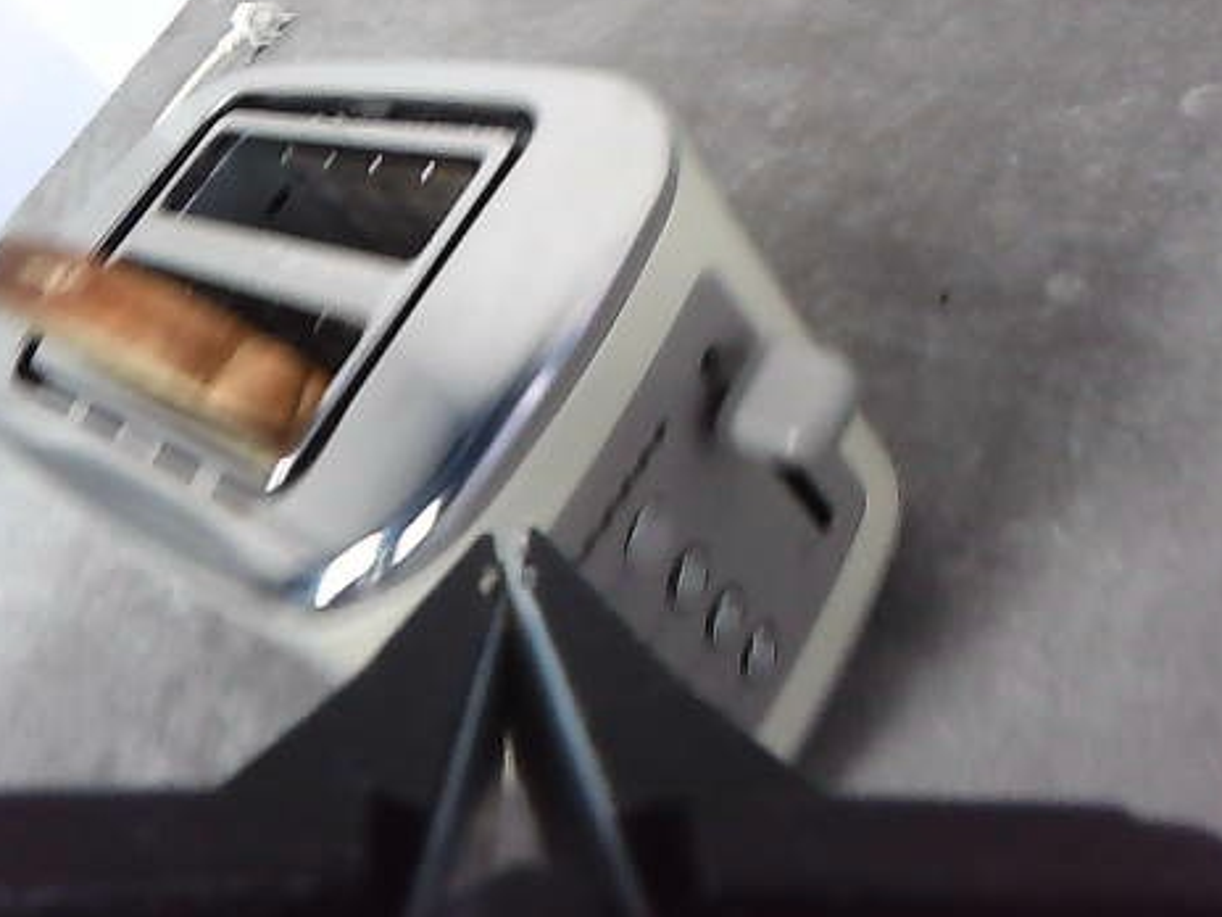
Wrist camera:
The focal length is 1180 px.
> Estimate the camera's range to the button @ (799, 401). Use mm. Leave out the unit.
257
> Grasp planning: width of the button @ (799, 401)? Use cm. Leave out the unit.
2.3
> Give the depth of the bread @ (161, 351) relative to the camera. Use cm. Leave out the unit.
28.5
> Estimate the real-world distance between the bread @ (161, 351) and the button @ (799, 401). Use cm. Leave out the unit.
14.9
